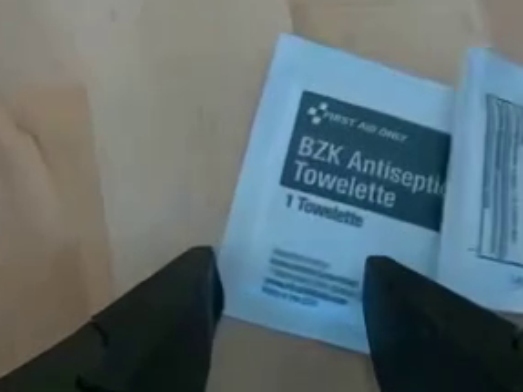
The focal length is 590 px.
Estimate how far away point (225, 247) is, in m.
0.109
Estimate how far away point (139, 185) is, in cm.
10.9
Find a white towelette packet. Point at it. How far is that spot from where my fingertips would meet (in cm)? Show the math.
Where the fingertips would meet: at (280, 279), depth: about 11.0 cm
White towelette packet: at (356, 199), depth: about 11.6 cm
Forward = object depth - fingertip depth = 11.6 - 11.0 = 0.6 cm
Right of the fingertips: about 1.5 cm
Down from the fingertips: about -1.4 cm
Distance = sqrt(forward^2 + right^2 + down^2) = sqrt(0.6^2 + 1.5^2 + (-1.4)^2) = 2.1 cm
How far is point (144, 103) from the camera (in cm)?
11.2
